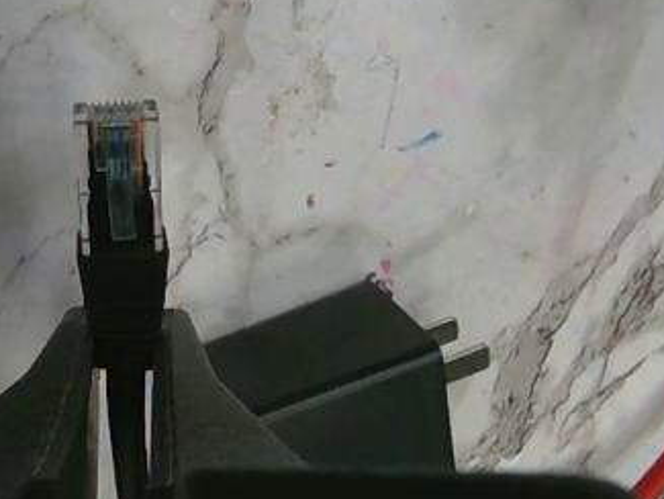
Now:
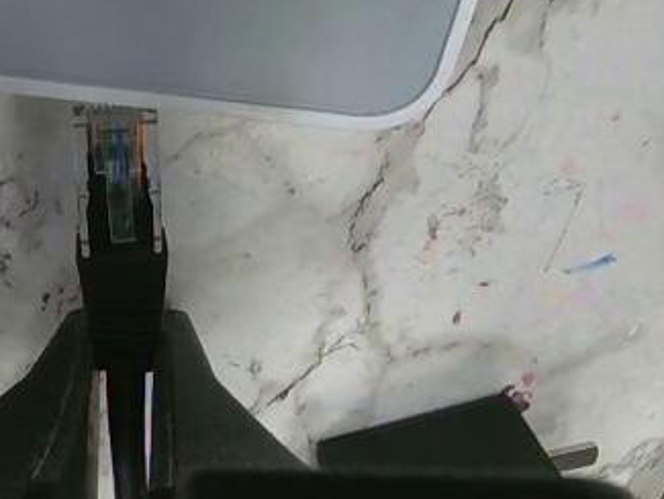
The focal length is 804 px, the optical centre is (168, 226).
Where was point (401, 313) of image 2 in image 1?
[258, 199]
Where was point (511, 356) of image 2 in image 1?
[367, 241]
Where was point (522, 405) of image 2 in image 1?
[388, 294]
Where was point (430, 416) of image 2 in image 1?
[302, 308]
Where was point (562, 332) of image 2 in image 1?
[408, 213]
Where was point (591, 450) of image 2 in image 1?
[452, 324]
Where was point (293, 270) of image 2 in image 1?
hidden
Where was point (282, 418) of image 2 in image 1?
hidden
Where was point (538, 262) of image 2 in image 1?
[373, 140]
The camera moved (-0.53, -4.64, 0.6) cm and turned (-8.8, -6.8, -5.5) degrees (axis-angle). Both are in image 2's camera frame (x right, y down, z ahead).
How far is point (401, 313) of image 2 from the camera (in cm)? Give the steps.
Match in image 1: (258, 199)
Lens distortion: small
Corrected for the turn = (258, 199) rotated by (8.8, 6.8, 5.5) degrees = (367, 86)
Shift in y = 86 − 313 = -227 px
Pixels from centre = 86 − 226 = -140 px
Depth = (focal length × move down − pixels from centre × move ahead) / shift = (804 × (-4.64) − (-140) × 0.6) / (-227) = (-3730.56 − (-84)) / (-227) = -3646.56 / (-227) = 16.1 cm
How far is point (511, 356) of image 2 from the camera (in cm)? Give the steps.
Match in image 1: (367, 241)
Lens distortion: small
Corrected for the turn = (367, 241) rotated by (8.8, 6.8, 5.5) degrees = (477, 140)
Shift in y = 140 − 356 = -216 px
Pixels from centre = 140 − 226 = -86 px
Depth = (focal length × move down − pixels from centre × move ahead) / shift = (804 × (-4.64) − (-86) × 0.6) / (-216) = (-3730.56 − (-51.6)) / (-216) = -3678.96 / (-216) = 17.0 cm
